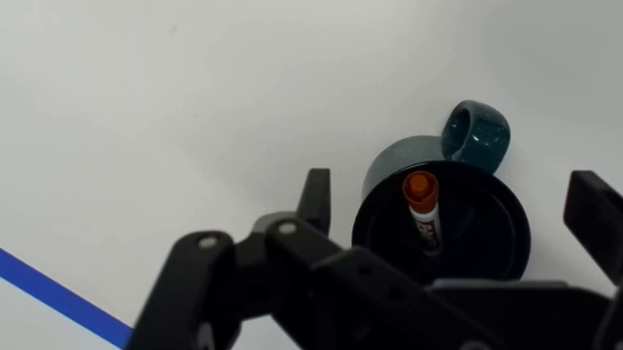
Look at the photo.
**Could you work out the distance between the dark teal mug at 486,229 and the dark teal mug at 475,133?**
8.0 centimeters

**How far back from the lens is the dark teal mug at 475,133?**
25.8 centimeters

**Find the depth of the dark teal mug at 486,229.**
30.1 centimeters

